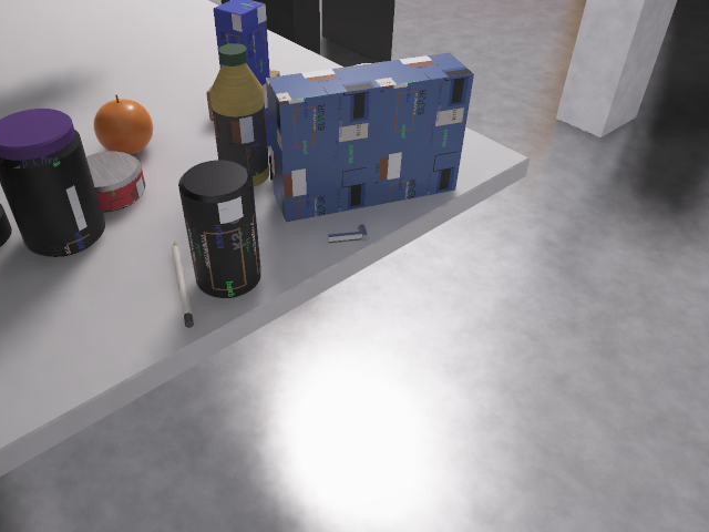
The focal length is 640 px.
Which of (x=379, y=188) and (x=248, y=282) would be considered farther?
(x=379, y=188)

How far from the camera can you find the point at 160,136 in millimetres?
852

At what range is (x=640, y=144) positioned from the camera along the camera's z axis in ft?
6.762

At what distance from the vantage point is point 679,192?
1.864 metres

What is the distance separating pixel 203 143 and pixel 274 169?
0.571 ft

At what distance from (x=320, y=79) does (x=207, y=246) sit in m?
0.218

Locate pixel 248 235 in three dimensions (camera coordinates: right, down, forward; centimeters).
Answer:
(-9.8, -2.8, 58.3)

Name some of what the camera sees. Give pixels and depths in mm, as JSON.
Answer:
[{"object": "pen", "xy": [182, 286], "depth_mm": 619}, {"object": "can", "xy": [222, 227], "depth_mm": 558}, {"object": "box", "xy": [367, 133], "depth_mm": 676}]

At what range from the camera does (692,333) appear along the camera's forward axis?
144.7 cm

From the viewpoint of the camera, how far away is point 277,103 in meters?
0.628

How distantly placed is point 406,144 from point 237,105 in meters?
0.190

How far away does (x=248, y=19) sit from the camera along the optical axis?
2.332ft

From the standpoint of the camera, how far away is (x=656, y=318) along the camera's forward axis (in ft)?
4.848

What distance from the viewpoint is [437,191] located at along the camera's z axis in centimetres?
76.1

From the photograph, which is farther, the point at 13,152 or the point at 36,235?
the point at 36,235

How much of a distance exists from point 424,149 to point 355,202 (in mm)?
98

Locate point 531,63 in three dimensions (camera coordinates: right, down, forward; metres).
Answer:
(0.683, -0.785, 2.512)

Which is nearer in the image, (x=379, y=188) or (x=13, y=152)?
(x=13, y=152)
